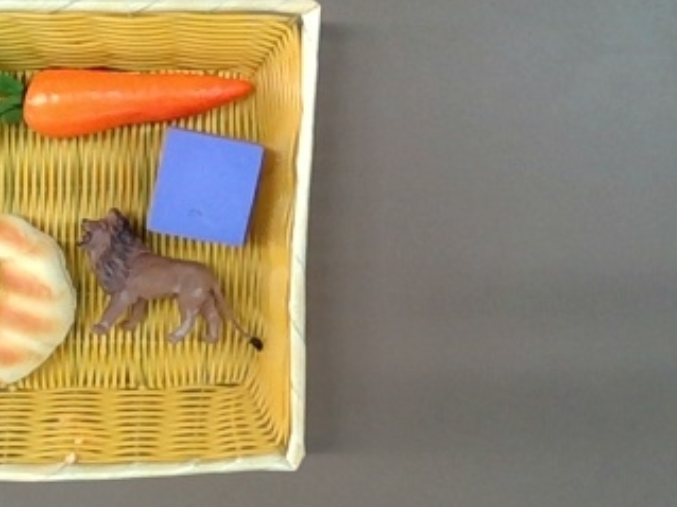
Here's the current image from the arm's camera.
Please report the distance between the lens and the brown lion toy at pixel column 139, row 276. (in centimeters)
roughly 52.8 centimeters
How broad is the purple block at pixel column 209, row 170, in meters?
roughly 0.058 meters
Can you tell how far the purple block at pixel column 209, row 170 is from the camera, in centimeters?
roughly 49.0 centimeters
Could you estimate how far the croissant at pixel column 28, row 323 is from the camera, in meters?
roughly 0.523 meters
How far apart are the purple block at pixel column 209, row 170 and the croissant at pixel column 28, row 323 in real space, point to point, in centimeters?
roughly 15.4 centimeters
